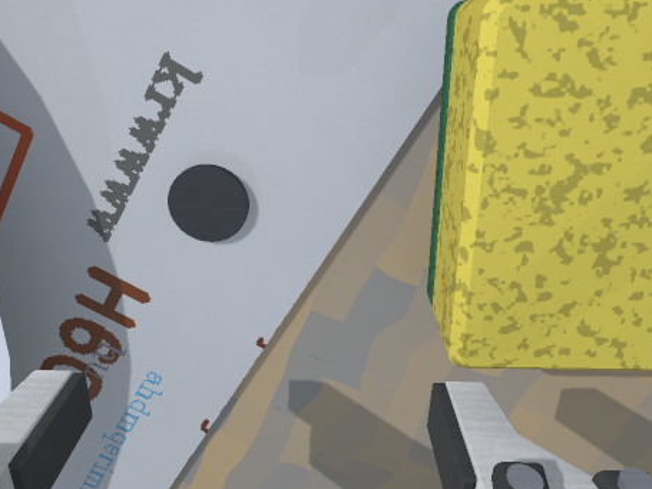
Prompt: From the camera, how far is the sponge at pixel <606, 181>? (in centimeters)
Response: 8.2 cm

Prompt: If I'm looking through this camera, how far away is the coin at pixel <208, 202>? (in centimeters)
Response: 11.2 cm

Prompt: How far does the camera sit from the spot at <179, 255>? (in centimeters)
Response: 12.0 cm

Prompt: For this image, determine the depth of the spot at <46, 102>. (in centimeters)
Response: 10.5 cm

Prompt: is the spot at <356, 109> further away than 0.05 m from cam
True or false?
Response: true

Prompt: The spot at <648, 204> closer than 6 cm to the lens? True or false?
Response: false

